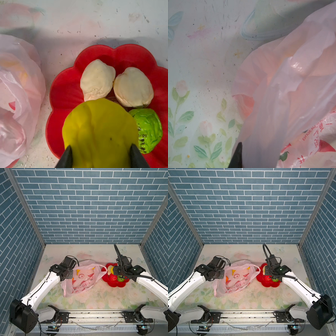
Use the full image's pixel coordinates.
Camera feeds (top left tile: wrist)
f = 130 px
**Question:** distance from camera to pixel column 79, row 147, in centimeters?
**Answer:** Close to 8.5 cm.

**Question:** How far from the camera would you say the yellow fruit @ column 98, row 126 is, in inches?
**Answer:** Depth: 3.4 in.

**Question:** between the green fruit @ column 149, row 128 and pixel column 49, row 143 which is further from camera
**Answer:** Pixel column 49, row 143, I'd say.

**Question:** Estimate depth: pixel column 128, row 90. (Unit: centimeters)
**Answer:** The camera is 21.6 cm from pixel column 128, row 90.

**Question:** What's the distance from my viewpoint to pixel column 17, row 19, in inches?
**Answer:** Roughly 15.0 in from the viewpoint.

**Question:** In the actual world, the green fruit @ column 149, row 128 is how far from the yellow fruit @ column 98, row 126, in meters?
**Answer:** Around 0.147 m.

